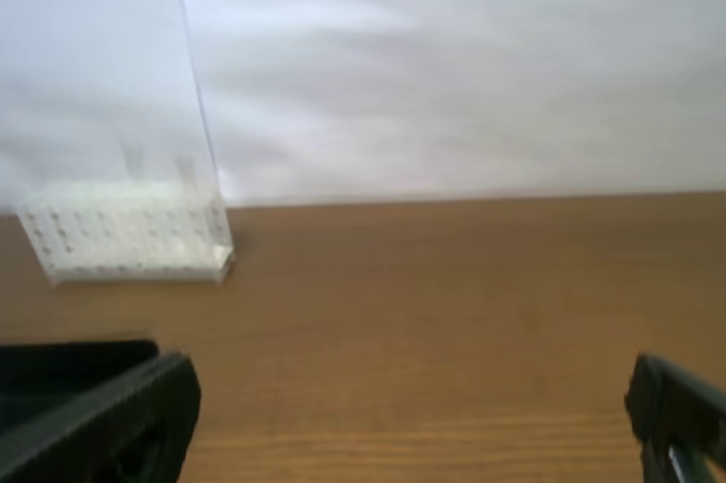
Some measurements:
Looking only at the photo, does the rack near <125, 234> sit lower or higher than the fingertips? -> Higher.
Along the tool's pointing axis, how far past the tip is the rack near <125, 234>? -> 279mm.
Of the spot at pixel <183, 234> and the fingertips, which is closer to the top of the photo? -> The spot at pixel <183, 234>.
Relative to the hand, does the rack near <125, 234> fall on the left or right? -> Left.
